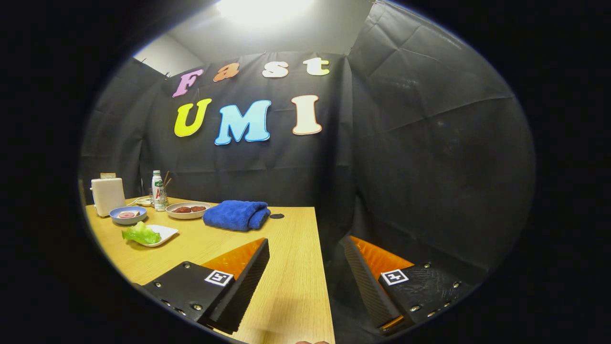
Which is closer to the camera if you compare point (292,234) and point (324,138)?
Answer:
Should be point (292,234).
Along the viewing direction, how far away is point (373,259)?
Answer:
Somewhere near 0.09 meters.
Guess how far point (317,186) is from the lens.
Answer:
Close to 0.70 meters.
